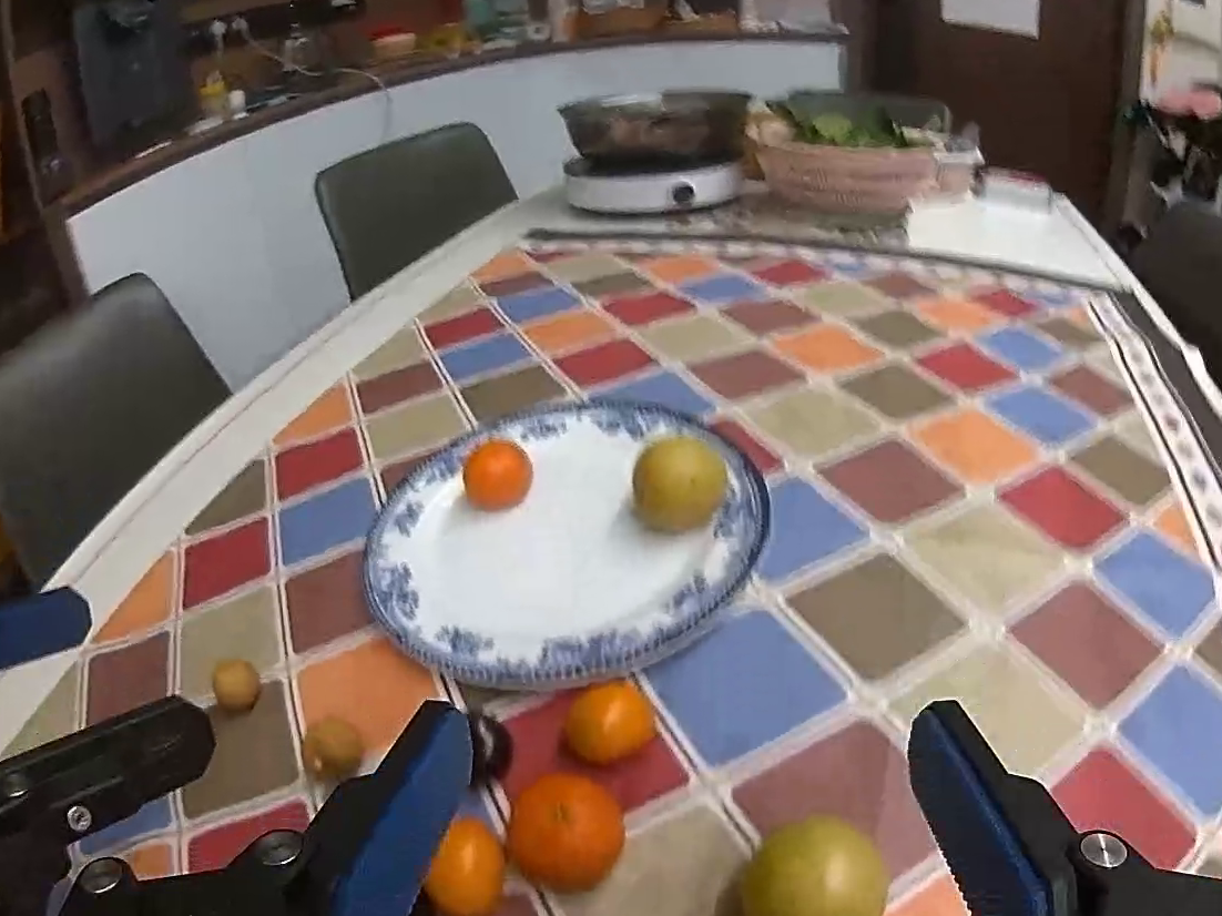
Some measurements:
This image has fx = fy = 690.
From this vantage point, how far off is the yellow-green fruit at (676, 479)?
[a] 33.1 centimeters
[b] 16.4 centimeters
[a]
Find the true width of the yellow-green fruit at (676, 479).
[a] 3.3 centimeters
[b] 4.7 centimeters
[b]
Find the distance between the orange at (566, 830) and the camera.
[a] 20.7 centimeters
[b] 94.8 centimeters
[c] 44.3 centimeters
[a]
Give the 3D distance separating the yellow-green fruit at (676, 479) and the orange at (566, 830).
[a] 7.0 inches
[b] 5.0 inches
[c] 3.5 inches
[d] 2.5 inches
[a]
